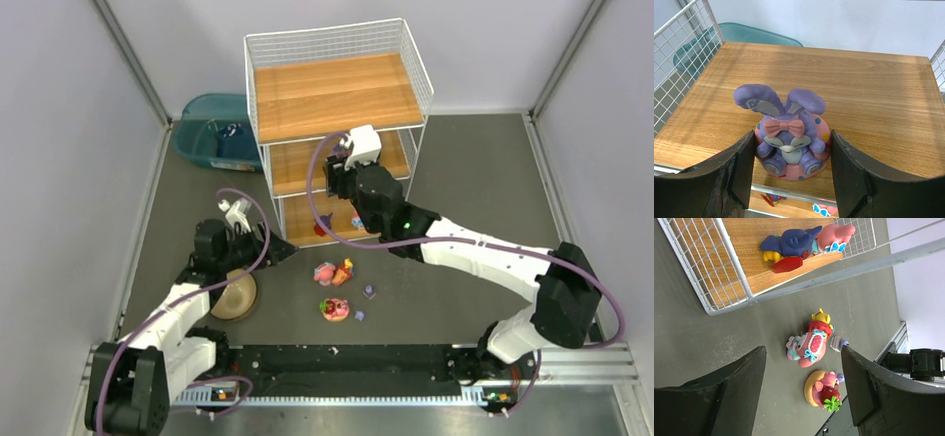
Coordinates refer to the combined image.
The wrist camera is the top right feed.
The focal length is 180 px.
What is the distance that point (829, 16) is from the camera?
0.507 m

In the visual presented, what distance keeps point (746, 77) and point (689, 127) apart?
0.087 metres

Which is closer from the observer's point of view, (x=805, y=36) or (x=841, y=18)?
(x=841, y=18)

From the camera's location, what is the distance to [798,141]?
0.385 ft

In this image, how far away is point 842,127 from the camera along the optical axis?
178 millimetres

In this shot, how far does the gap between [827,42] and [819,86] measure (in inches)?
16.40

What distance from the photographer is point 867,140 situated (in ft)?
0.552

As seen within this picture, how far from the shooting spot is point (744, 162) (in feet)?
0.274

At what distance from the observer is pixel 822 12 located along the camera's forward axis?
1.658 ft

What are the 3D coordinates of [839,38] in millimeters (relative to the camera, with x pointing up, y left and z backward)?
(224, -124, -550)

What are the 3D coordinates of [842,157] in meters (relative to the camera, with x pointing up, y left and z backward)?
(-0.024, -0.022, -0.091)

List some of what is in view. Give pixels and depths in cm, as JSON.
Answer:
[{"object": "bunny", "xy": [785, 131], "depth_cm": 11.5}]

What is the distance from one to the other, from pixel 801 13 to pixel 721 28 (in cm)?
29.8

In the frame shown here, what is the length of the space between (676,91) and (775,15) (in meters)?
0.393

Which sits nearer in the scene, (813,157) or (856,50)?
(813,157)

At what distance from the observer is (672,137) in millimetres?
182

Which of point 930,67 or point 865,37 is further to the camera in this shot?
point 865,37

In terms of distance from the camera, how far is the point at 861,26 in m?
0.501
